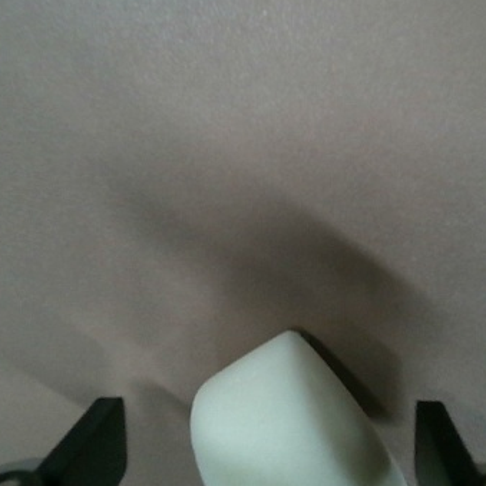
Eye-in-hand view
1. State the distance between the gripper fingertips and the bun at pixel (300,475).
~3.3 centimetres
